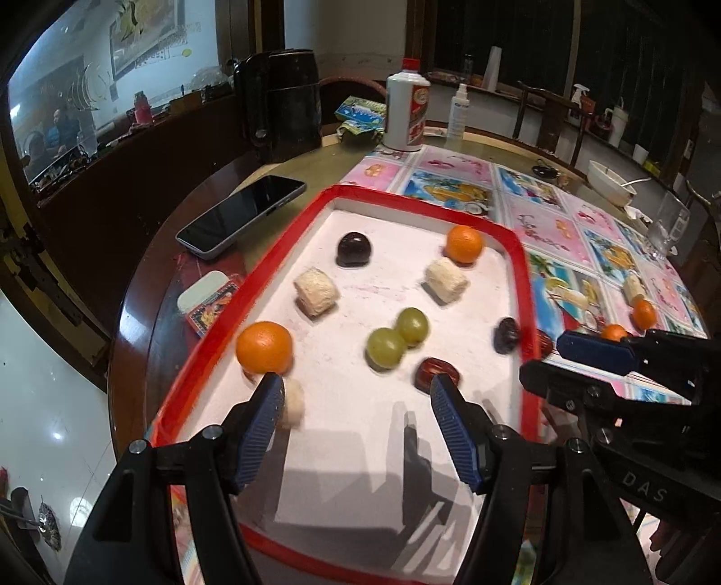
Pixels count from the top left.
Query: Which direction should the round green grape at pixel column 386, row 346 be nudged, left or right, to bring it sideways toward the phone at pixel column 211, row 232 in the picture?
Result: left
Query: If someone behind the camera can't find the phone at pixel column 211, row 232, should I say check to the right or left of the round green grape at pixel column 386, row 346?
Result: left
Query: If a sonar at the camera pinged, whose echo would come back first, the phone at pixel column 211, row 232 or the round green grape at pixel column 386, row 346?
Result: the round green grape
